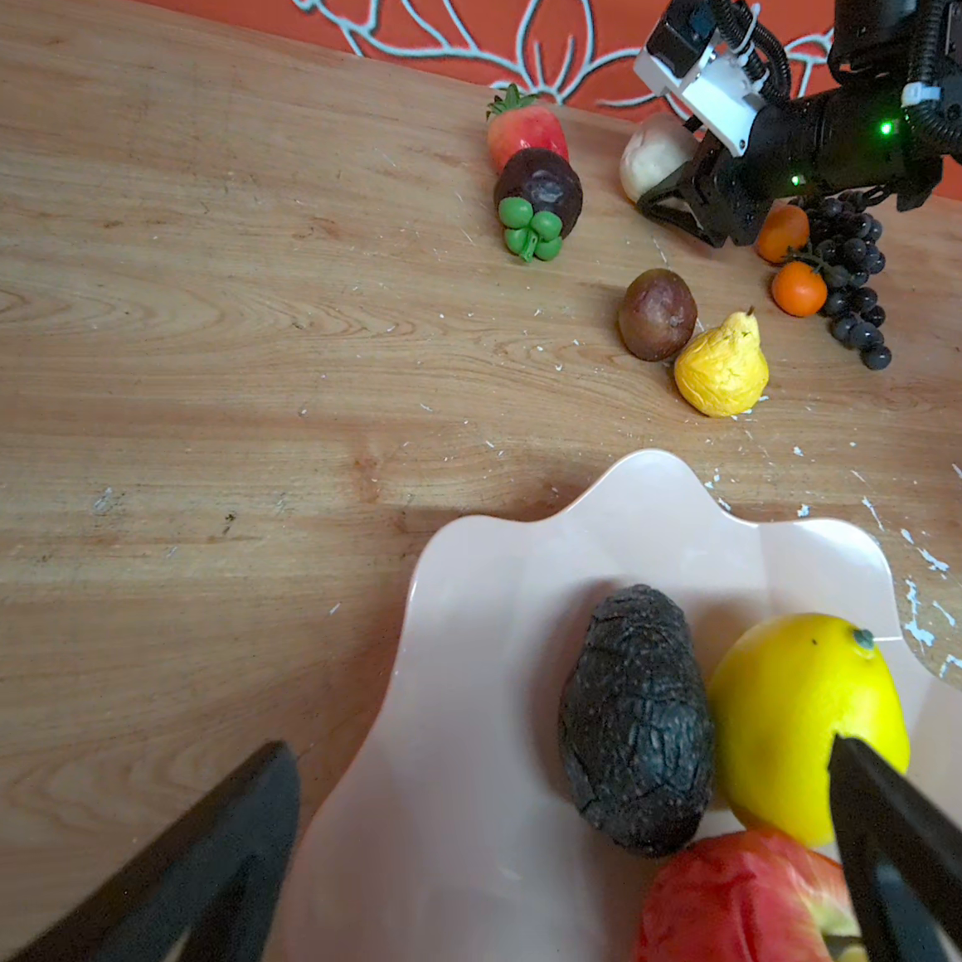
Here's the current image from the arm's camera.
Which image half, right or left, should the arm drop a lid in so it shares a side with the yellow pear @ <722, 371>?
right
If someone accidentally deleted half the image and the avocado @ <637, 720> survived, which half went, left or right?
left
